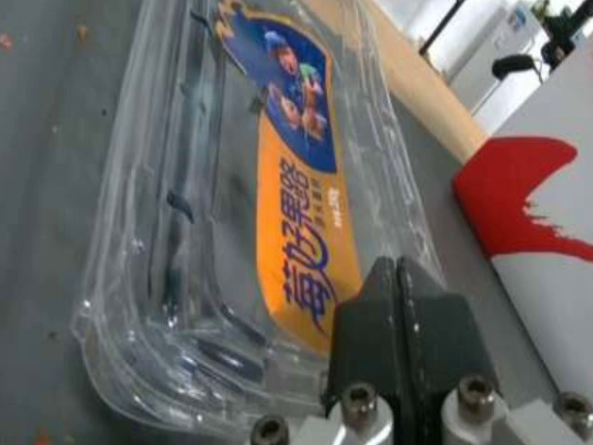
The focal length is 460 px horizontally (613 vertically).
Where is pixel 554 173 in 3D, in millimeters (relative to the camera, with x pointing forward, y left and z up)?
(345, -207, 30)

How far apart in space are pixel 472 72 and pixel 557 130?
2875 mm

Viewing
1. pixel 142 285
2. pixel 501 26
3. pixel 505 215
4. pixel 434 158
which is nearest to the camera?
pixel 142 285

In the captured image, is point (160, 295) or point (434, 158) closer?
point (160, 295)

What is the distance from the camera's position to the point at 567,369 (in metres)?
0.329

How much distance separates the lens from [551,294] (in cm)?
33.7

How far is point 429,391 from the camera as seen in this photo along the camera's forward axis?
95 mm

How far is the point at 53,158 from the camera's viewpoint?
0.134 meters

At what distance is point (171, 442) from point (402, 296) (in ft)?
0.224

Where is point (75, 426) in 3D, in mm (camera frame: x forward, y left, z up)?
(102, 46, -32)

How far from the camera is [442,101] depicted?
0.618 m

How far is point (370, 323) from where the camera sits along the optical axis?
11.6cm

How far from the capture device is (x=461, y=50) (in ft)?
9.790

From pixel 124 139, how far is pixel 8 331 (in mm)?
68

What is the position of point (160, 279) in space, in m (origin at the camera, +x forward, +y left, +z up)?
(0.144, 0.040, -0.013)

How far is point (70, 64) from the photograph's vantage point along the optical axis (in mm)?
159

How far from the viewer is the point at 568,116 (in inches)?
13.53

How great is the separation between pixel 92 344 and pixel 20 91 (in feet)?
0.202

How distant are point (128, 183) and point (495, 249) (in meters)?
0.316

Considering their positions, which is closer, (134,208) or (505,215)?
(134,208)

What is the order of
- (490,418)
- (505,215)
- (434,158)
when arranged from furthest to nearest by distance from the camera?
(434,158) → (505,215) → (490,418)

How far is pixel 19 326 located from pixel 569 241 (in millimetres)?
350
